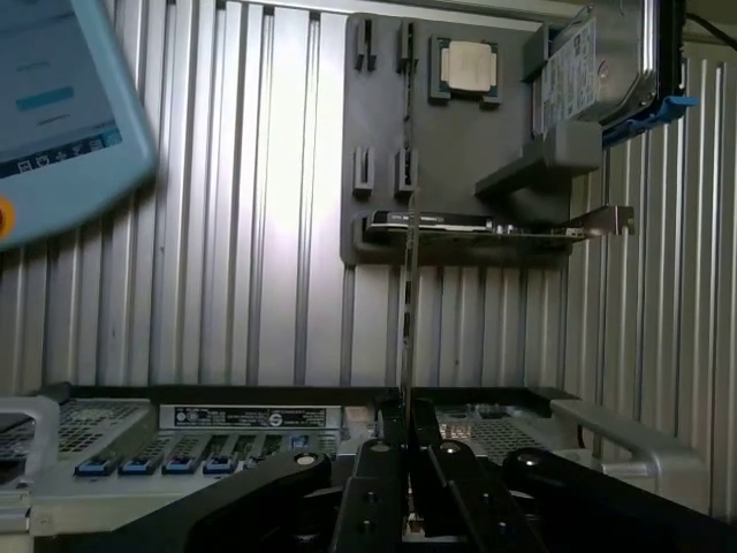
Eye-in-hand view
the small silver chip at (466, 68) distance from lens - 15.2 inches.
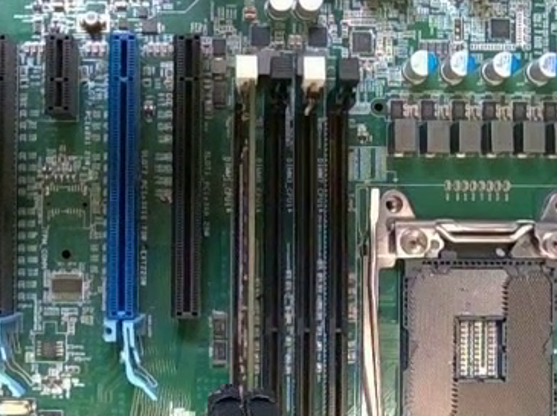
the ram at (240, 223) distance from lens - 7.7 inches.
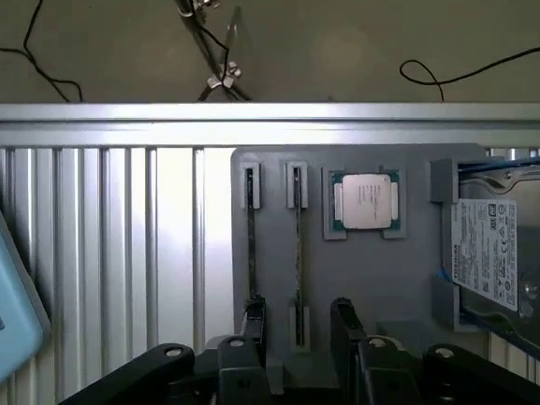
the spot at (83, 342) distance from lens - 12.1 inches.
